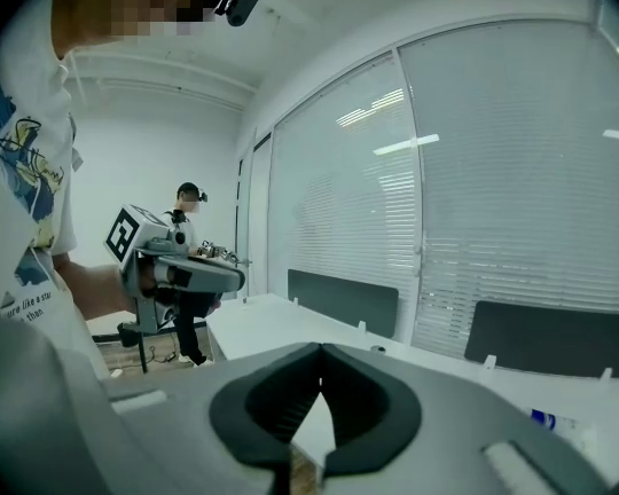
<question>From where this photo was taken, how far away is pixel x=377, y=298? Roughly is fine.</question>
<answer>0.75 m</answer>
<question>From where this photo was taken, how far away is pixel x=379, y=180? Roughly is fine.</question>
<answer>0.78 m</answer>
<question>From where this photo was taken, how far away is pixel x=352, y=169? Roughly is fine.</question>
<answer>0.90 m</answer>
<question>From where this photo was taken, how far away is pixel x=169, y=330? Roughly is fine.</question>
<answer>1.83 m</answer>
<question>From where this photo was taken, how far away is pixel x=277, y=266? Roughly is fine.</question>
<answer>1.42 m</answer>
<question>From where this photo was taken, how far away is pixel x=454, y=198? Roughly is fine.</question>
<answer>0.54 m</answer>
